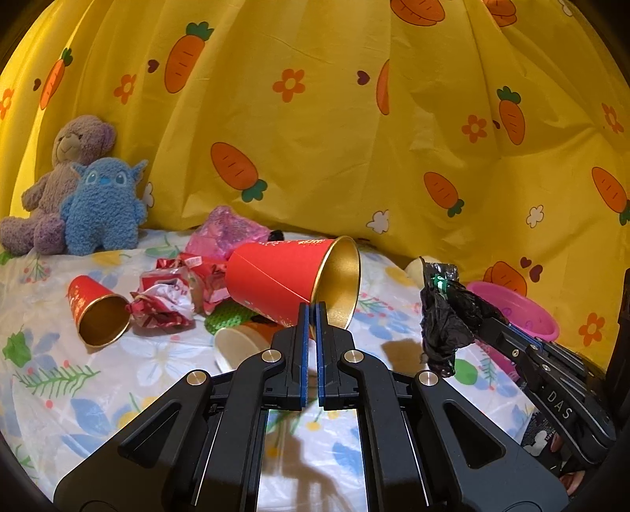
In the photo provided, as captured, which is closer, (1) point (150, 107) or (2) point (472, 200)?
(1) point (150, 107)

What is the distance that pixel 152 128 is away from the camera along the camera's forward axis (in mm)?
391

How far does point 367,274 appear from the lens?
0.49m

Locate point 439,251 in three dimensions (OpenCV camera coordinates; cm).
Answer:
(41.7, 0.2, 70.5)

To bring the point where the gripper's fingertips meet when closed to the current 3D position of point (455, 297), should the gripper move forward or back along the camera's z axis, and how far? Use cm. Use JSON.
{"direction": "forward", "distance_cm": 2.9}

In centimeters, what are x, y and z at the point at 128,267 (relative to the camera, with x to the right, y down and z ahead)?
(-31.4, 2.8, 32.3)

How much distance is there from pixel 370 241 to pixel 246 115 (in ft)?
1.43

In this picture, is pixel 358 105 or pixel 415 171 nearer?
pixel 358 105

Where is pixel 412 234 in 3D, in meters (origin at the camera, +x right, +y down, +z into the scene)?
(0.283, -0.048, 0.637)

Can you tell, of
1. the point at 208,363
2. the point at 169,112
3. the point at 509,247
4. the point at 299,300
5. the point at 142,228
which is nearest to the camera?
the point at 299,300

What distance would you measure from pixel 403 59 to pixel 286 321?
0.66m

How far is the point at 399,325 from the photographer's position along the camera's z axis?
1.208ft

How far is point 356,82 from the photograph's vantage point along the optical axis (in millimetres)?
384

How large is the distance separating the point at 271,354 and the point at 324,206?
0.48 m

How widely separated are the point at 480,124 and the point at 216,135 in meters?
0.69

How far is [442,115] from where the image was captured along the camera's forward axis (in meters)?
0.51

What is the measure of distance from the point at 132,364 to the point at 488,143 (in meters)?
0.90

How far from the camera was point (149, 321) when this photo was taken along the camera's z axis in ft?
0.73

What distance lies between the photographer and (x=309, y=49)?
1.268 feet

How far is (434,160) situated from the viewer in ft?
1.90

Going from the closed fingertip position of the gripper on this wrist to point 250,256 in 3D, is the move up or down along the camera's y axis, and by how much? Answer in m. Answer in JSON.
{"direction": "up", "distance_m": 0.031}

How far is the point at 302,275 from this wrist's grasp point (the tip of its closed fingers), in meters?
0.02

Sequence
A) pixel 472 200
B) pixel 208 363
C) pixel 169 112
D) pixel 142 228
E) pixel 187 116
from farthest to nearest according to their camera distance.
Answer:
pixel 472 200
pixel 142 228
pixel 169 112
pixel 187 116
pixel 208 363

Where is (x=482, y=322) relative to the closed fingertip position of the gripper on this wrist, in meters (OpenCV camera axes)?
(0.129, 0.019, 0.011)

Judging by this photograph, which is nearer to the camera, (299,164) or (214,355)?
(214,355)

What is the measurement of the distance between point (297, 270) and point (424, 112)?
639 millimetres

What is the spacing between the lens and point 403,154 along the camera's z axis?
0.56 meters
